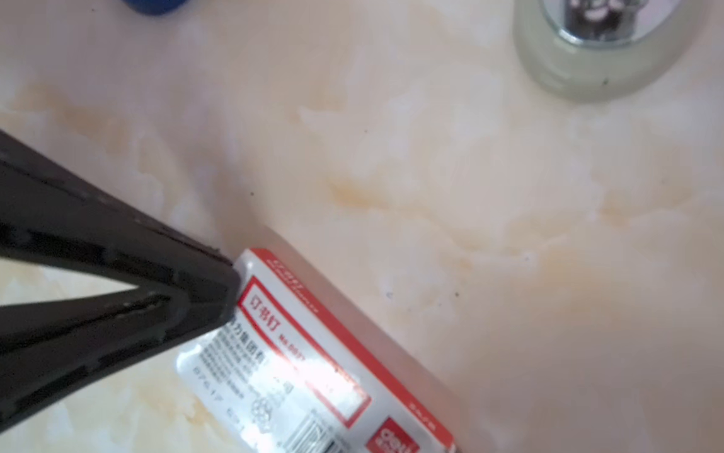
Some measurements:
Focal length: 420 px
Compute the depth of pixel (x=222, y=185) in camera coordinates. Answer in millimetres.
127 mm
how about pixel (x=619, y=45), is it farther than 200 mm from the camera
No
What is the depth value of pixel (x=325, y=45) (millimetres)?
118 mm
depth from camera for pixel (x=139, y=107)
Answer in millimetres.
137 mm
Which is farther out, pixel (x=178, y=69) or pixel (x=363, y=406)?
Pixel (x=178, y=69)
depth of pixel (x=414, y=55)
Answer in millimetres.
110 mm
